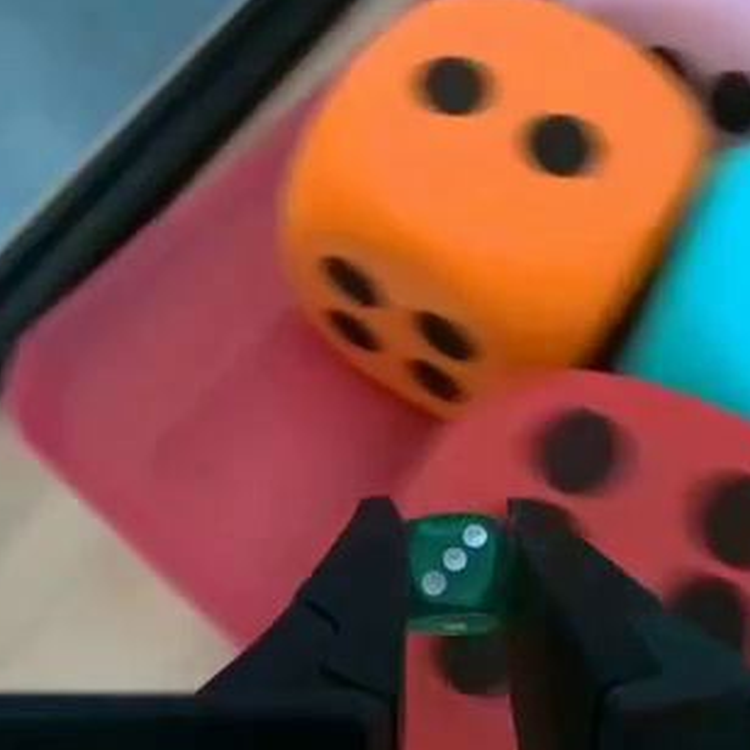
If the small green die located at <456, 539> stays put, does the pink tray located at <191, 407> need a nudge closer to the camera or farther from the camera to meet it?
Closer.
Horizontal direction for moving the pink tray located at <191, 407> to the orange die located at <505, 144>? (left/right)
Right.
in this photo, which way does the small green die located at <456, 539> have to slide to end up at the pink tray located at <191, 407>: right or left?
Left.
